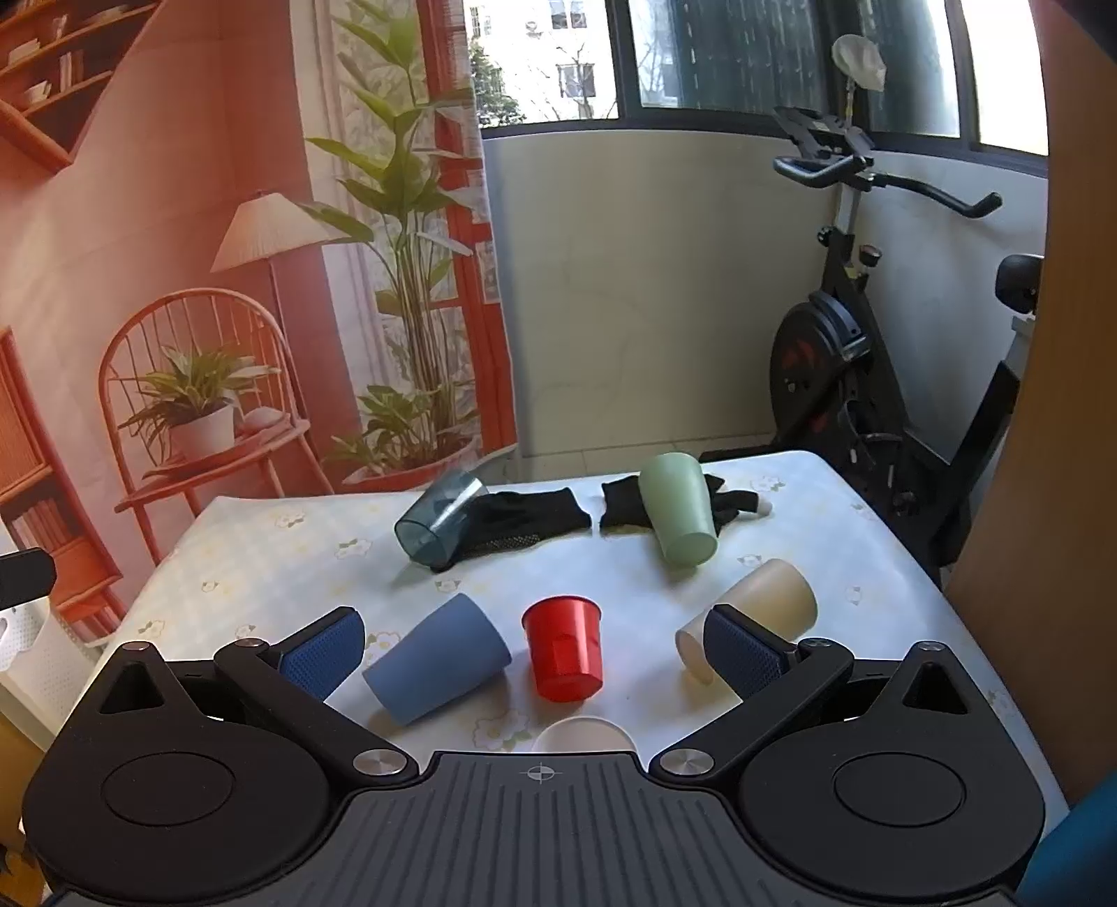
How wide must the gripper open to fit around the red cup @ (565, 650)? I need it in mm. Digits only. 54
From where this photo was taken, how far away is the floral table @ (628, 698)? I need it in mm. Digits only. 378
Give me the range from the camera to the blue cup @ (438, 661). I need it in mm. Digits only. 361
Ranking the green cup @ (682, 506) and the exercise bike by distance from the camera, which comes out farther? exercise bike
